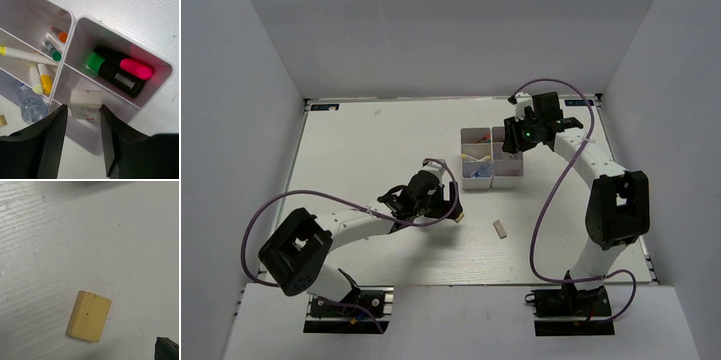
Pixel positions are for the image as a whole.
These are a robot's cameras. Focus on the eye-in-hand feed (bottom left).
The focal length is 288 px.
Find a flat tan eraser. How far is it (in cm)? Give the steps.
Location: (88, 316)
Edge pixels: (81, 339), (95, 294)
Span in the image = sqrt((95 - 81)^2 + (339 - 294)^2) = 47 px
Actual span ≈ 3.2 cm
Depth = focal length * actual span / span in the image = 288 * 3.2 / 47 = 19.6 cm
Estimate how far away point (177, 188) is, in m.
0.23
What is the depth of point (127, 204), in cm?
21.2
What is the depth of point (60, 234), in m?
0.20
